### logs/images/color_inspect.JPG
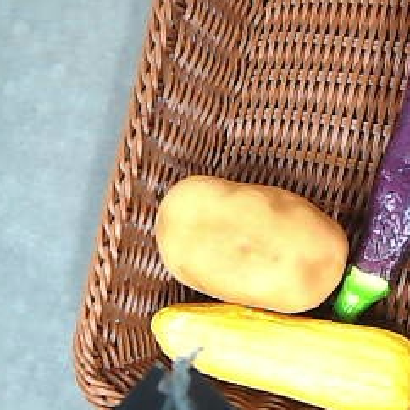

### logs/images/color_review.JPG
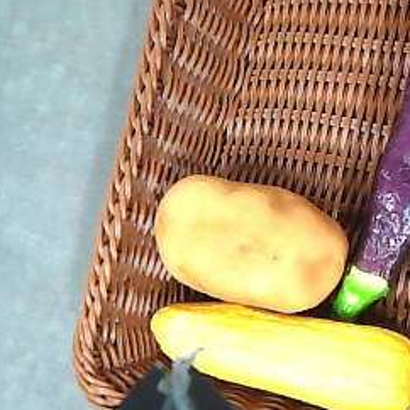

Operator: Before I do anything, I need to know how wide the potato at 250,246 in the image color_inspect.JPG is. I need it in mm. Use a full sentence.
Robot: A grasp on the potato at 250,246 in the image color_inspect.JPG requires a jaw opening of about 55 mm.
